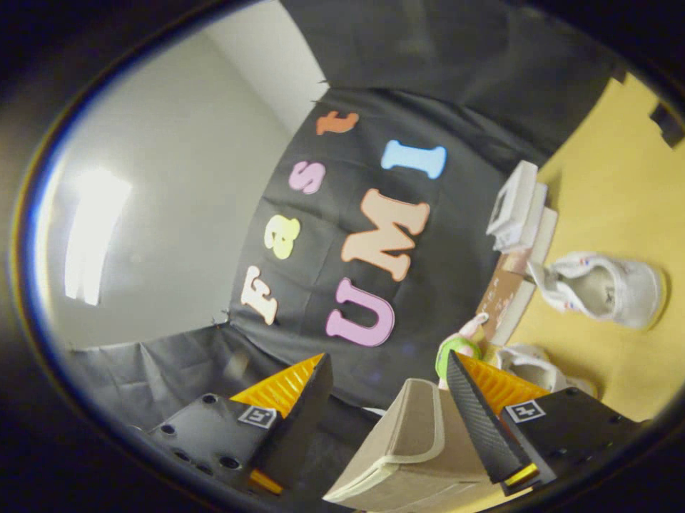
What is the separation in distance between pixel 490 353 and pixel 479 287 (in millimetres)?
438

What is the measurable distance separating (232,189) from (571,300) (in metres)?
1.887

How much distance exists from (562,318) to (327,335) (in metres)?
1.005

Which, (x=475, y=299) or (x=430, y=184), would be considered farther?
(x=430, y=184)

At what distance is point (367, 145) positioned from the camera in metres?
1.058

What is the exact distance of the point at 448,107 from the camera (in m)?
0.819

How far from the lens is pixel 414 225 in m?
0.946

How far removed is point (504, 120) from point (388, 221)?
2.588 ft

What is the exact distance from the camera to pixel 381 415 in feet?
2.777

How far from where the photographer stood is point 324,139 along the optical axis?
1.190 metres

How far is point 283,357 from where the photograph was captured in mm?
1176

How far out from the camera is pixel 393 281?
0.974 meters

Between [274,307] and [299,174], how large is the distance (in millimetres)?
853

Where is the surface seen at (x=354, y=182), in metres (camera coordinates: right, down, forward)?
(0.044, -0.409, 1.072)

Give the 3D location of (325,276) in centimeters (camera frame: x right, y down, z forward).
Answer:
(-8.1, 10.5, 110.6)

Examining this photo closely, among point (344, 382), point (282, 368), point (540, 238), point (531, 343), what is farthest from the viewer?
point (282, 368)

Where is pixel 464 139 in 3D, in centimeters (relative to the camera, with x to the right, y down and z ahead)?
(51.9, -62.9, 83.1)

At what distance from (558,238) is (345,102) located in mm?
1352

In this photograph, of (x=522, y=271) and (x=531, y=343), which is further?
(x=522, y=271)

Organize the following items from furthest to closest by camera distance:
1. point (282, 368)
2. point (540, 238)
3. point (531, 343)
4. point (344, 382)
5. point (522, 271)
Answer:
point (282, 368)
point (344, 382)
point (522, 271)
point (540, 238)
point (531, 343)

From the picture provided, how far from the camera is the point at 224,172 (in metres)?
1.451

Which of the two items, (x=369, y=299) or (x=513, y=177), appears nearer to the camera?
(x=513, y=177)

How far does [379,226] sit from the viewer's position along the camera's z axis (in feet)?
3.319
